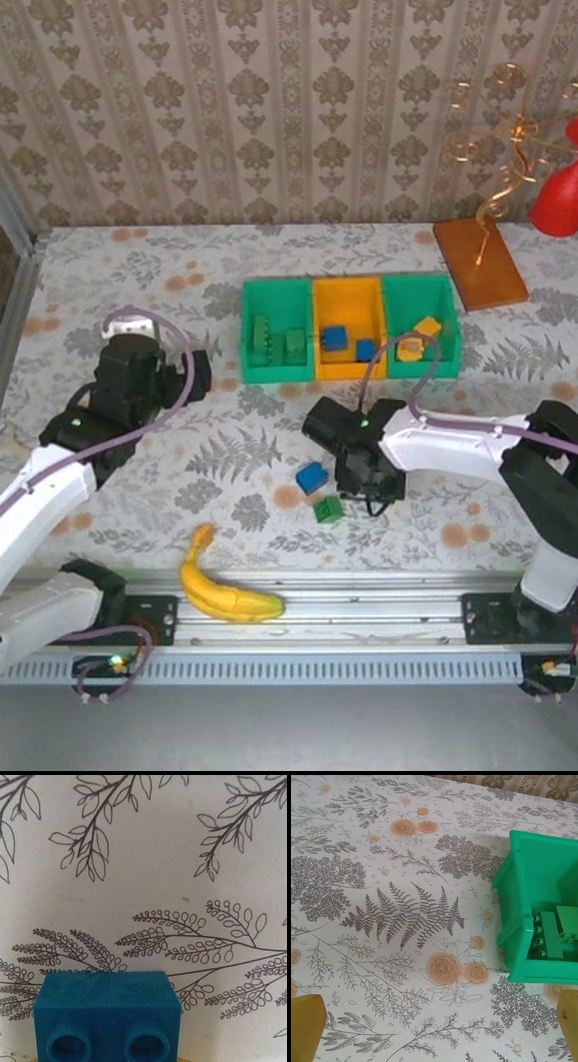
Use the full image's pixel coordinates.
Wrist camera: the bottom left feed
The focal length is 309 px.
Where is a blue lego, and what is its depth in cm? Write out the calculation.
Location: (107, 1044)
Opposite edges: (38, 1059), (176, 1059)
Apparent span = 176 - 38 = 138 px
Physical span ≈ 3.2 cm
Depth = focal length × physical span / apparent span = 309 × 3.2 / 138 = 7.2 cm
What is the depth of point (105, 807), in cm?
6.9
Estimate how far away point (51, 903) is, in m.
0.08
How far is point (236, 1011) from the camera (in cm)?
8.7
